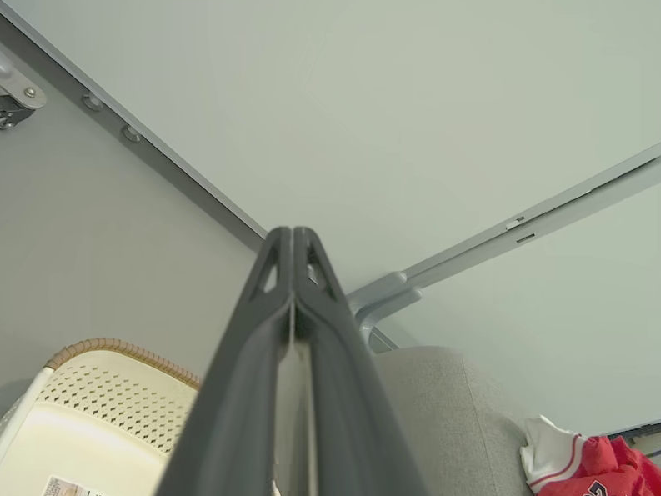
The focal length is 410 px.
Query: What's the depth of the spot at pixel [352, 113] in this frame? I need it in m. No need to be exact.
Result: 0.67
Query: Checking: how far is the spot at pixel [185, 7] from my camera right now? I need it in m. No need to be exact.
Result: 0.55
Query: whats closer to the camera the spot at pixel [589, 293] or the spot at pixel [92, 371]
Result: spot at pixel [92, 371]
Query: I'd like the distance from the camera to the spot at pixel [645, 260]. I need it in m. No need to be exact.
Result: 0.90
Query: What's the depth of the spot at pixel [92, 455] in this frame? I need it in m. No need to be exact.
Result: 0.46
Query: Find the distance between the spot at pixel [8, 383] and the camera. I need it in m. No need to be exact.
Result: 0.42
